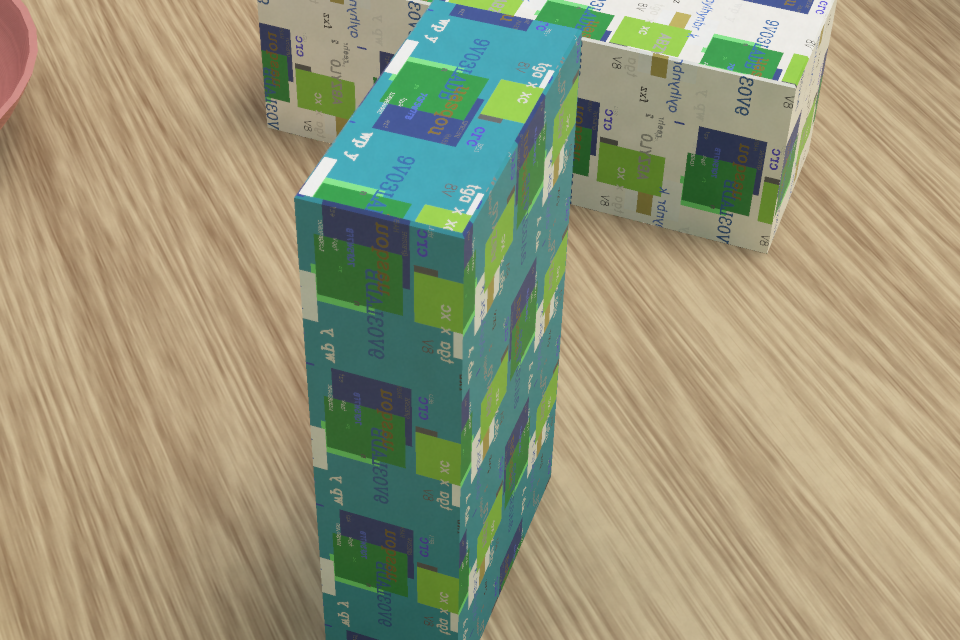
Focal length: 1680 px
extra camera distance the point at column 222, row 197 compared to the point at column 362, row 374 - 23.4 centimeters
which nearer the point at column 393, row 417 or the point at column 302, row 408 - The point at column 393, row 417
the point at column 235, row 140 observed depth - 65.6 centimeters
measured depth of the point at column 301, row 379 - 56.0 centimeters
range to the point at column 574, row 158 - 61.5 centimeters
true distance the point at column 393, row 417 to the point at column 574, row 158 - 23.5 centimeters
